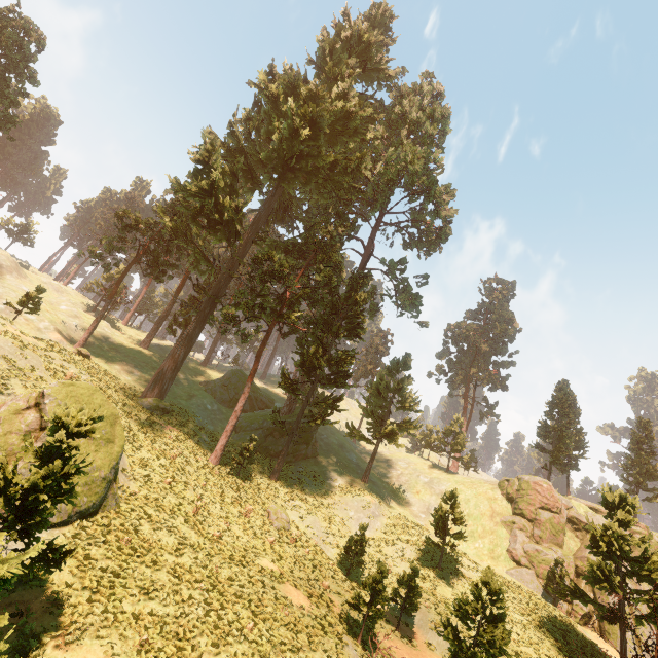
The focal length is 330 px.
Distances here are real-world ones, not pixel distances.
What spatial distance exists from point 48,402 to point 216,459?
53.4ft

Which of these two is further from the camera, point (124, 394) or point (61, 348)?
point (124, 394)

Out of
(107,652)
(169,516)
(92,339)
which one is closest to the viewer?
(107,652)

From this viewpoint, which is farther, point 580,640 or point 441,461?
point 441,461

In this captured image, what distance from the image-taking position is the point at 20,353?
19.4 m

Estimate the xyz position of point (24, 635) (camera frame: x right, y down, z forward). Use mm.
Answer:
(-8549, 8607, 9227)

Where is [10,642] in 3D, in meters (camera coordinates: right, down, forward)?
(-8.73, 8.59, 9.03)

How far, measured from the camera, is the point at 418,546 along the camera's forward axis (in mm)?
29281

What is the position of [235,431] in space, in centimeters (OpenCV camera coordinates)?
(-1084, 1192, 3834)

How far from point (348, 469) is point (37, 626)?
113 feet

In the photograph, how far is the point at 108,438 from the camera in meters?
15.7

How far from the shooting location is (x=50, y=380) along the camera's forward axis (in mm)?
19984

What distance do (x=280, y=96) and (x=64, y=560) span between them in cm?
4064

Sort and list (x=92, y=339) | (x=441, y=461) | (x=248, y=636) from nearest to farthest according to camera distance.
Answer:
(x=248, y=636), (x=92, y=339), (x=441, y=461)

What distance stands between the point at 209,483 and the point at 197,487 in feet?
4.85

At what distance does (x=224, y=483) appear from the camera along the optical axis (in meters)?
24.7

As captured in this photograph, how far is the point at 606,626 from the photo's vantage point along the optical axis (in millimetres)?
28062

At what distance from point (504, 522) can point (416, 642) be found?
75.3 feet

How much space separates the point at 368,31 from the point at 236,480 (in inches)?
2239

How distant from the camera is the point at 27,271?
47.3 metres

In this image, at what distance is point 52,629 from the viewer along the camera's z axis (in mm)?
9789

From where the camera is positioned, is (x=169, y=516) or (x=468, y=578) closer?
(x=169, y=516)

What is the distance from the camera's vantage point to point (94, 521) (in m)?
14.0
